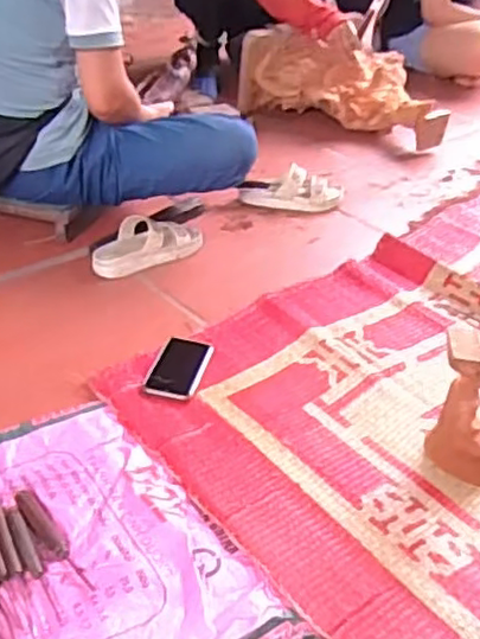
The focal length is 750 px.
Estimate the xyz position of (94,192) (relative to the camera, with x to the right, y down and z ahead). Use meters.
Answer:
(-0.283, -0.244, 1.456)

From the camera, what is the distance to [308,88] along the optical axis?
2.102 metres

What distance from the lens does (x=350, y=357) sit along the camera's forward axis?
3.959 feet

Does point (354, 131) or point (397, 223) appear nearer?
point (397, 223)

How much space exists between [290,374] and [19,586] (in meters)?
0.527

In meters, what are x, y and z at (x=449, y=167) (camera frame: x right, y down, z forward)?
(0.504, -0.364, 1.865)

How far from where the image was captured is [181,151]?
1.451 meters

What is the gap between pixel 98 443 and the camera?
3.286 ft

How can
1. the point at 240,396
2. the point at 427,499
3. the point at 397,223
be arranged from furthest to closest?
1. the point at 397,223
2. the point at 240,396
3. the point at 427,499

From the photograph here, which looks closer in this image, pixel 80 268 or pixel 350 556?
pixel 350 556

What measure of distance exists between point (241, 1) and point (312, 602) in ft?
5.962

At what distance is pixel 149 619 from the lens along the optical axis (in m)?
0.780

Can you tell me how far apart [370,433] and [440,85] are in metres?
1.660

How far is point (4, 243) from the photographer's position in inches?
60.02

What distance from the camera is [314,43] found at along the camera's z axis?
6.802 feet

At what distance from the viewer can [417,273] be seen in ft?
4.646

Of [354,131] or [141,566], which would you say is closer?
[141,566]

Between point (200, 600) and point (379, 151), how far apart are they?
1.446 metres

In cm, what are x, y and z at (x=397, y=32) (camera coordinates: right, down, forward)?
(51.0, -93.1, 253.7)

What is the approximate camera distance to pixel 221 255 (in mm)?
1453

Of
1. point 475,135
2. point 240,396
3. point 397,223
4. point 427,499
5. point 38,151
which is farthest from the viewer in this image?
point 475,135

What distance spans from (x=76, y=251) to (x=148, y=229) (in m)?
0.159

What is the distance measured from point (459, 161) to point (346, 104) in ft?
1.074
